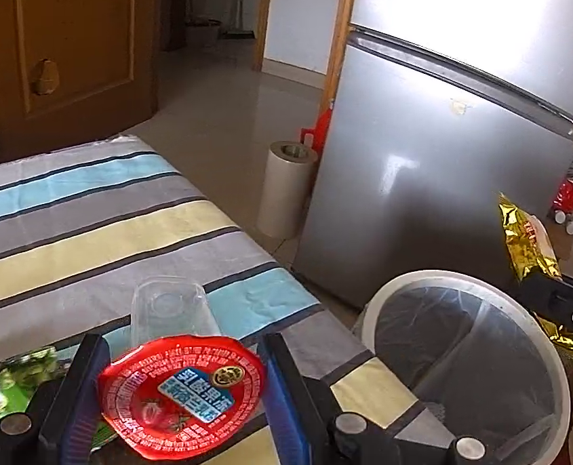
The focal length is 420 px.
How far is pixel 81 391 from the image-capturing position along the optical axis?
80 mm

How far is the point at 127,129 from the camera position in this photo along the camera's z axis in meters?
1.572

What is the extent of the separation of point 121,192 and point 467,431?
1.555 ft

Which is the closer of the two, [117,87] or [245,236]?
[245,236]

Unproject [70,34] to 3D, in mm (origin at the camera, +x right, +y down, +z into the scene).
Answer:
(-663, -655, 1109)

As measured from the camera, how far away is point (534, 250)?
0.624ft

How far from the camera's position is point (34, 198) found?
0.329 m

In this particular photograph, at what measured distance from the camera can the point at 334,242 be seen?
0.946m

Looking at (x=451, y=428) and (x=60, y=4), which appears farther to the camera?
(x=60, y=4)

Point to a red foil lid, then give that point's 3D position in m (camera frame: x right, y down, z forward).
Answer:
(182, 393), at (-0.025, 0.041, 0.098)

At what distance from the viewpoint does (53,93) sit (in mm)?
1148

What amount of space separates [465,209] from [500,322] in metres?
0.385

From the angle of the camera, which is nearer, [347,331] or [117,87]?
[347,331]

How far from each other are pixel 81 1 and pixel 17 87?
362 millimetres

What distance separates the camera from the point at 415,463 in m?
0.074

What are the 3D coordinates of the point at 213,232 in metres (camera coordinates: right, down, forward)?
(-0.061, 0.000, 0.345)

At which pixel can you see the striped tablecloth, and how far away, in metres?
(27, 249), 0.278 metres

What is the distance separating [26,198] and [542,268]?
1.313 feet

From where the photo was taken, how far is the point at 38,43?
1.011 m
